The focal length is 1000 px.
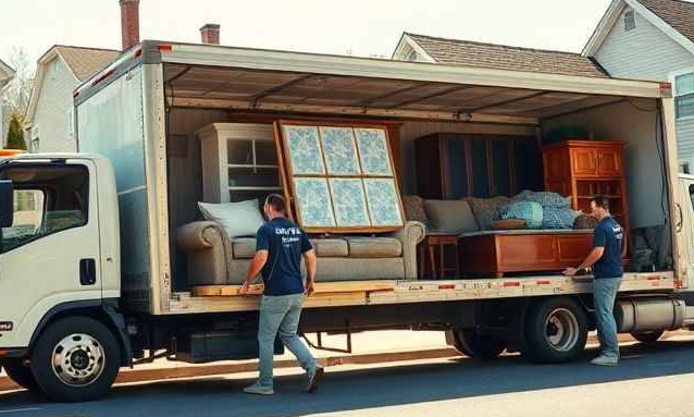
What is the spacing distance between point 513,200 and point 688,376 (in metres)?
4.67

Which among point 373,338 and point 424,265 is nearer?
point 424,265

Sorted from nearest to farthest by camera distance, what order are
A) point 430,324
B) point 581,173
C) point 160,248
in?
1. point 160,248
2. point 430,324
3. point 581,173

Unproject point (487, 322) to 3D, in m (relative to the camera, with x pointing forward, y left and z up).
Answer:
(12.59, -1.77, -1.43)

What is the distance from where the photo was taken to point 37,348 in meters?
9.41

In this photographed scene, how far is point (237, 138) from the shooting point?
12.6 metres

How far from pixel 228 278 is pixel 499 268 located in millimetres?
3716

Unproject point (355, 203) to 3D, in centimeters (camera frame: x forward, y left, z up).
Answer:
(1206, -10, 7)

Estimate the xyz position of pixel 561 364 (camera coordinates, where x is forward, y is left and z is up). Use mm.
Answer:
(12314, -2635, -1908)

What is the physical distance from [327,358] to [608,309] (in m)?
3.67

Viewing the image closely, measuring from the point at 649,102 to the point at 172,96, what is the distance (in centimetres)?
656

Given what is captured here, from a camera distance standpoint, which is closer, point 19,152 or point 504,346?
point 19,152

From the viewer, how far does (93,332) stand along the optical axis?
963 centimetres

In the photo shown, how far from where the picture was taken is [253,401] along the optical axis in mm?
9580

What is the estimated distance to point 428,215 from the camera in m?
14.3

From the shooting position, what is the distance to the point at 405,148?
1471 centimetres

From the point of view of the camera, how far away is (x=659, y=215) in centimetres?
1393

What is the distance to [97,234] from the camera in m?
9.86

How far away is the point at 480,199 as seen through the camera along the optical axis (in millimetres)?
14863

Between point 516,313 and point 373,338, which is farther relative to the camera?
point 373,338

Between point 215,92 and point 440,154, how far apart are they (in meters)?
3.68

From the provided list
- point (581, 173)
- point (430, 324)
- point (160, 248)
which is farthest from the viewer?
point (581, 173)

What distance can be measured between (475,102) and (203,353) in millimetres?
6048
